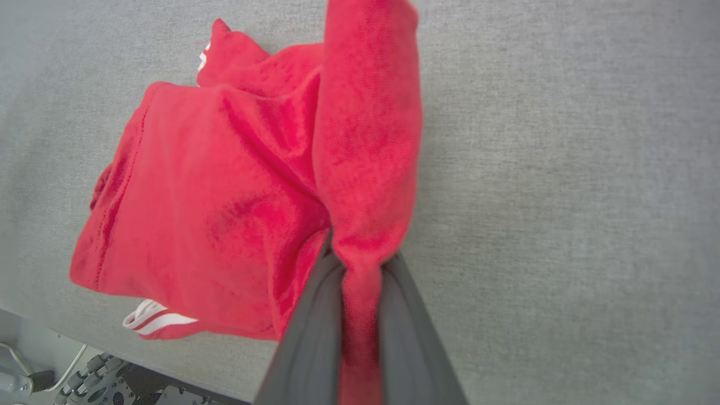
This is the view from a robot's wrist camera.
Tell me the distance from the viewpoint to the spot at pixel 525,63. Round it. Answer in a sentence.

In this image, the depth of the spot at pixel 525,63 is roughly 0.15 meters.

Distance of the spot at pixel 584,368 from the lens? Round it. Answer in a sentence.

The spot at pixel 584,368 has a depth from the camera of 0.13 meters.

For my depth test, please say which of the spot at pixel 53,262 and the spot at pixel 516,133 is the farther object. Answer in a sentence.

Measured from the camera, the farther of the spot at pixel 53,262 and the spot at pixel 516,133 is the spot at pixel 53,262.

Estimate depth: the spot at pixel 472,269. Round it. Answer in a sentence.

The picture puts the spot at pixel 472,269 at a depth of 0.15 meters.

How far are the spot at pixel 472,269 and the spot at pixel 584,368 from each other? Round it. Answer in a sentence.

A string stretched from the spot at pixel 472,269 to the spot at pixel 584,368 would measure 0.07 meters.

